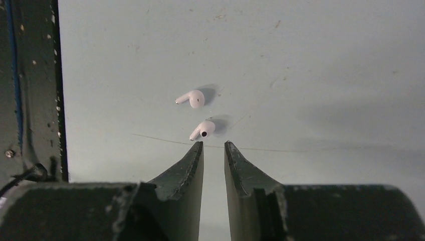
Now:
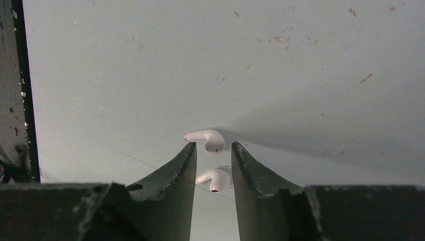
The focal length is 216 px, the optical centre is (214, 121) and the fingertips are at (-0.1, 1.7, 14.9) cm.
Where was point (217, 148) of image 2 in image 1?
[198, 99]
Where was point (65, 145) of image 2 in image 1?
[89, 143]
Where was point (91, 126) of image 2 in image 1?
[108, 118]
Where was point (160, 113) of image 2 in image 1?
[156, 91]
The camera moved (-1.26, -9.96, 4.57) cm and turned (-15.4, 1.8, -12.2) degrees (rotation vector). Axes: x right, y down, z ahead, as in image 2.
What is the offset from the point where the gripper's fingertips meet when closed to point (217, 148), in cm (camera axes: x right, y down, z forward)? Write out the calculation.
In image 1: (198, 99)
Lens distortion: small
Without the rotation = (198, 99) rotated by (15.4, -1.8, 12.2) degrees = (202, 34)
Shift in y = 34 - 148 = -114 px
Pixels from centre = 34 - 121 = -87 px
Depth = (focal length * move down - pixels from centre * move ahead) / shift = (216 * (-9.96) - (-87) * 4.57) / (-114) = (-2151.36 - (-397.59)) / (-114) = -1753.77 / (-114) = 15.4 cm
Right of the camera = (x - centre x) * depth / focal length = (217 - 214) * 15.4 / 216 = 0.2 cm
Down from the camera = (y - centre y) * depth / focal length = (148 - 121) * 15.4 / 216 = 1.9 cm
From the fingertips = (right, down, depth) - fingertips = (0.2, 1.9, 15.4) - (-0.1, 1.7, 14.9) = (0.3, 0.2, 0.5) cm
Is that point where the fingertips would close? yes
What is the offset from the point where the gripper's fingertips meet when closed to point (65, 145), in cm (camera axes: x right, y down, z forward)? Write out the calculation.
In image 1: (89, 143)
Lens distortion: small
Without the rotation = (89, 143) rotated by (15.4, -1.8, 12.2) degrees = (81, 56)
Shift in y = 56 - 145 = -89 px
Pixels from centre = 56 - 121 = -65 px
Depth = (focal length * move down - pixels from centre * move ahead) / shift = (216 * (-9.96) - (-65) * 4.57) / (-89) = (-2151.36 - (-297.05)) / (-89) = -1854.31 / (-89) = 20.8 cm
Right of the camera: about -14.5 cm
Down from the camera: about 2.4 cm
From the fingertips = (right, down, depth) - fingertips = (-14.5, 2.4, 20.8) - (-0.1, 1.7, 14.9) = (-14.4, 0.7, 5.9) cm
Is that point where the fingertips would close? no
